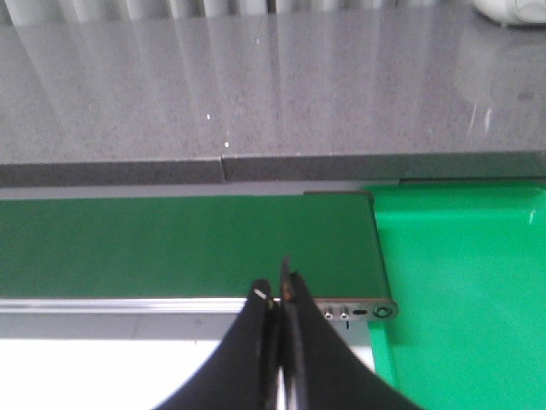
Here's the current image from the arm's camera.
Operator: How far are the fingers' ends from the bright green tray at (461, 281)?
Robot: 0.408 m
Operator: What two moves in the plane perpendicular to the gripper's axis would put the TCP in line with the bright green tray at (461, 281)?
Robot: right 0.204 m, then down 0.180 m
